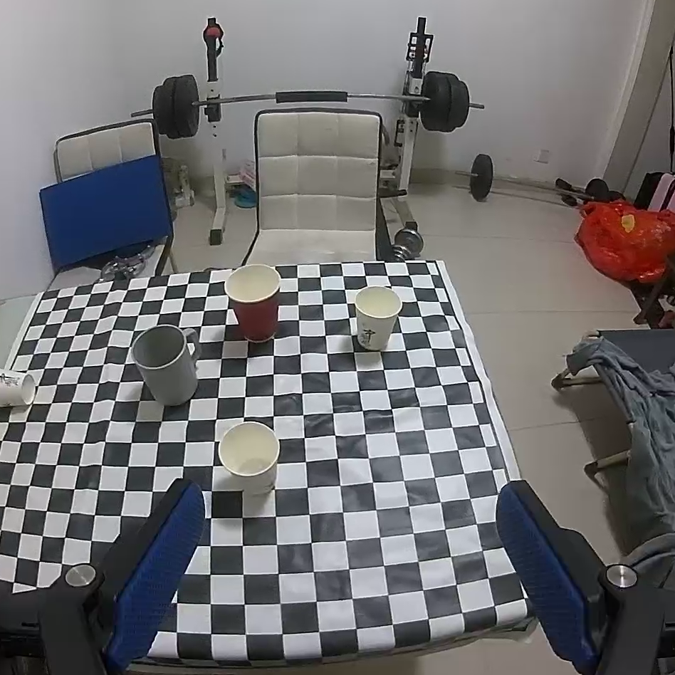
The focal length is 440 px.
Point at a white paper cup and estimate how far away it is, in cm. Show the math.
Pixel: (378, 304)
Edge pixels: (378, 286), (378, 350)
Size in the image = 350 - 286 = 64 px
Real size: about 10.7 cm
Distance = focal length * real size / size in the image = 440 * 10.7 / 64 = 73.6 cm
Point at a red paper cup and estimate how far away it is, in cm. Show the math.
Pixel: (255, 284)
Edge pixels: (252, 265), (252, 341)
Size in the image = 341 - 265 = 76 px
Real size: about 12.8 cm
Distance = focal length * real size / size in the image = 440 * 12.8 / 76 = 74.1 cm
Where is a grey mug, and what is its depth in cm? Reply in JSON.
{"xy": [164, 352], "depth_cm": 63.6}
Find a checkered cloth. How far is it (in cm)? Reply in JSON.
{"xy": [374, 548], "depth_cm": 53.7}
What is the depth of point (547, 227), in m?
2.494
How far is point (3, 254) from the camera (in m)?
0.975
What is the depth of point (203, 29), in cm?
168.0
